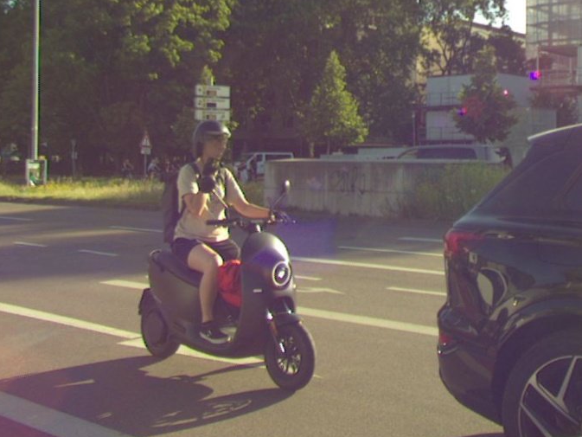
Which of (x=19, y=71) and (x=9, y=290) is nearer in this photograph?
(x=9, y=290)

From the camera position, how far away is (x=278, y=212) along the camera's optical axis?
5.82 m

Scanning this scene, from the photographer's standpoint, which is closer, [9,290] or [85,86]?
[9,290]

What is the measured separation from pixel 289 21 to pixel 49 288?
2551 inches

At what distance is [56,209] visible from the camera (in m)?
23.9

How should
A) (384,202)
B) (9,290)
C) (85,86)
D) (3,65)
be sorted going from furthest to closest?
(3,65)
(85,86)
(384,202)
(9,290)

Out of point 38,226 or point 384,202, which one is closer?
point 384,202

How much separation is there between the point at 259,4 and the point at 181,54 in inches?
653

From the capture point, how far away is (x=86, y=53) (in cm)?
6912

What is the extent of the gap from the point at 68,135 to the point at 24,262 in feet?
192

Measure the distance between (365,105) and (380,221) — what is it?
63448 millimetres

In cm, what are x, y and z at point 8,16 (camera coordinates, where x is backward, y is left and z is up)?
(-7716, 2465, 1738)

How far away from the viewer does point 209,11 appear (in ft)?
245

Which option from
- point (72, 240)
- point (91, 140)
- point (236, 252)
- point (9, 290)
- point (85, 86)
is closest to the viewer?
point (236, 252)

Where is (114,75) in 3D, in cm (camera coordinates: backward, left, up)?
(-6942, 1390, 1108)

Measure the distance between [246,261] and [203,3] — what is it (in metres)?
63.6

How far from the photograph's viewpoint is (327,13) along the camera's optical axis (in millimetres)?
78295

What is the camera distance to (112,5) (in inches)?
2373

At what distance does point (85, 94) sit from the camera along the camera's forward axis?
202 ft

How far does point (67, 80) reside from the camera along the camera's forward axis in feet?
202

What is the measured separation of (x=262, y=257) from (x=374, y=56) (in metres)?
74.6

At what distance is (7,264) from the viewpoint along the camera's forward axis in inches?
486

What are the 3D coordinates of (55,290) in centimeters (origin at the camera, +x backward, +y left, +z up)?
(-996, 258, -75)
